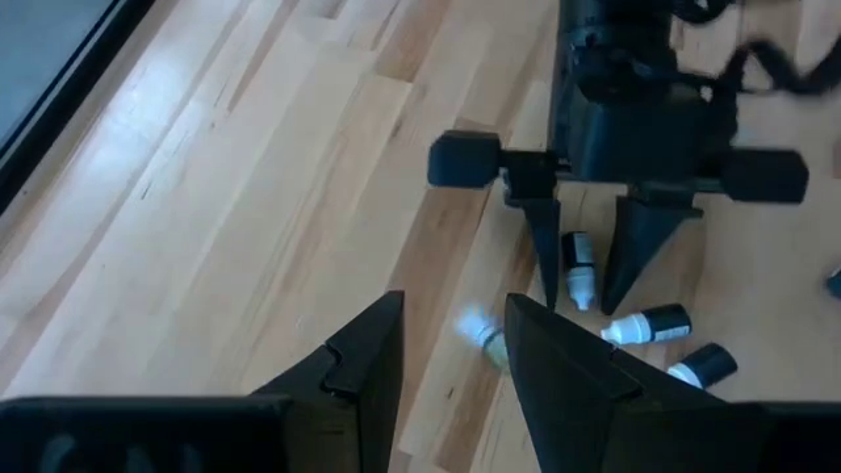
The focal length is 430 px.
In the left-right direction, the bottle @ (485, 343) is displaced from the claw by 29 mm right.
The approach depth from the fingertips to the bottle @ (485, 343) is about 135 mm.
